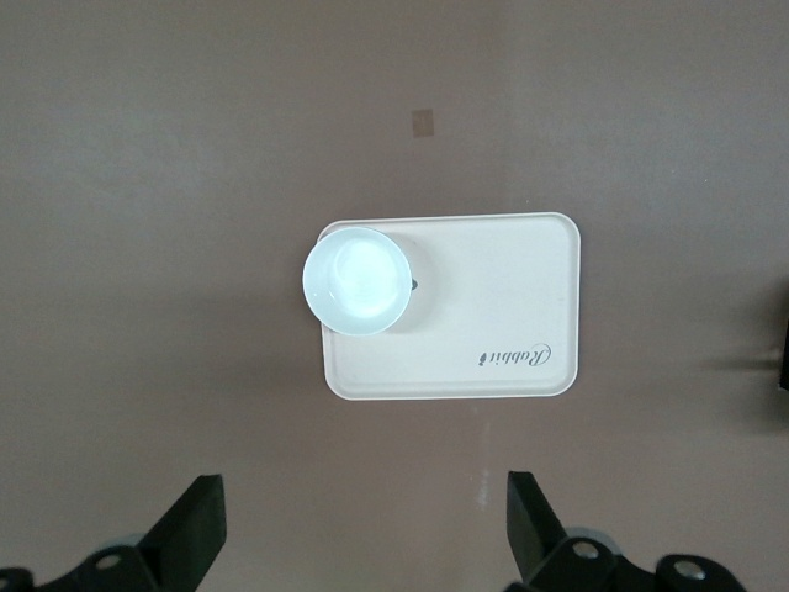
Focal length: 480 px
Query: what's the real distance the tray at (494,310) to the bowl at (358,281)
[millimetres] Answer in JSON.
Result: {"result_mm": 166}
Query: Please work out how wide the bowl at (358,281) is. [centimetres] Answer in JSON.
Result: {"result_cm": 12.0}
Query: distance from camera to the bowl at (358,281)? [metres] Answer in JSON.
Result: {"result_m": 0.559}
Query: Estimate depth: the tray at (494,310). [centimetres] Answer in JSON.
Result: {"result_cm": 57.2}
